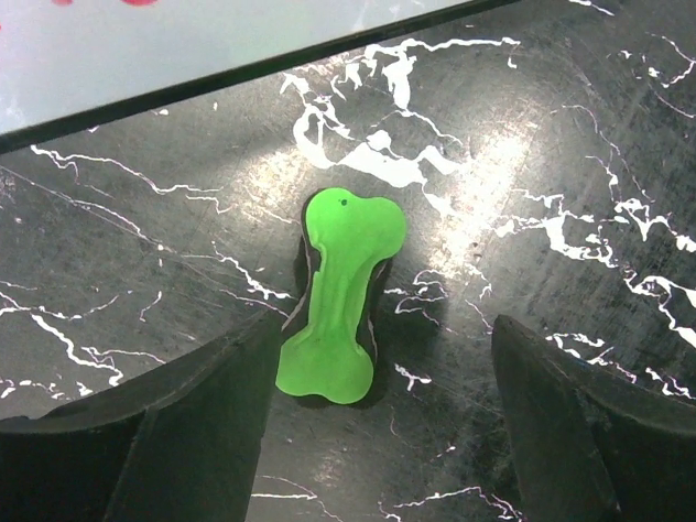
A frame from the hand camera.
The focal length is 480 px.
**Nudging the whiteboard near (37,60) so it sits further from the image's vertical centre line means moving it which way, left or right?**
left

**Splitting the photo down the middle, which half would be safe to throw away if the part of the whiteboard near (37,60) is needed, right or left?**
right

